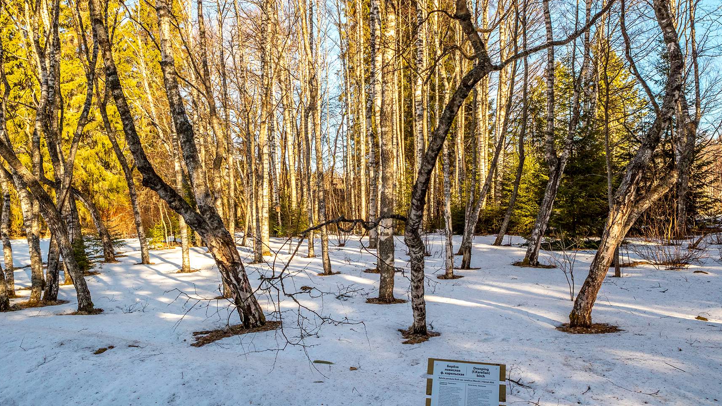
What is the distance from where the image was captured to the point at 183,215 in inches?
201

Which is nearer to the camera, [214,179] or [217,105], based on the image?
[214,179]

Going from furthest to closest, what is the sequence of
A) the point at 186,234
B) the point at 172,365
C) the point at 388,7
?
the point at 186,234, the point at 388,7, the point at 172,365

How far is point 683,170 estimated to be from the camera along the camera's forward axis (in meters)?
4.59

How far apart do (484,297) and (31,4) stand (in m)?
10.7

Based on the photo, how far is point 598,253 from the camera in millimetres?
4964

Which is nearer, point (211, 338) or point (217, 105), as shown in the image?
point (211, 338)

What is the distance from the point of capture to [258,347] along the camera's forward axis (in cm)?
481

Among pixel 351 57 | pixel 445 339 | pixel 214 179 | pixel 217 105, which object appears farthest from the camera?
pixel 217 105

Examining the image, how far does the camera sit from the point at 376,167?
9.67m

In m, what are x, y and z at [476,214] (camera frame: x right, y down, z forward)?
(2.99, 0.29, 9.99)

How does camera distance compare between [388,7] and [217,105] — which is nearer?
[388,7]

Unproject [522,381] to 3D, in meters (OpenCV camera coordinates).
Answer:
(1.58, 1.75, 3.83)

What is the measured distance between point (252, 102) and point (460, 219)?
9851 mm

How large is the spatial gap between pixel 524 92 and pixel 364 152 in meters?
8.28

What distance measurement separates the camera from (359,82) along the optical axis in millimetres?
17238

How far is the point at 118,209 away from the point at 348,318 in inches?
948

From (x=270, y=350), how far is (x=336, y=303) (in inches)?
92.0

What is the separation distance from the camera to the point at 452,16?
3.72 meters

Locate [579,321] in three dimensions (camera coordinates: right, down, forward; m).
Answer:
(2.91, 1.58, 5.22)

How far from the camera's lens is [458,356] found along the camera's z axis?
14.6 ft

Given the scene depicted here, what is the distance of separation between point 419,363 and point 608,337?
246 cm

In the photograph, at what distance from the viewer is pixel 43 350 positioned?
13.9 ft
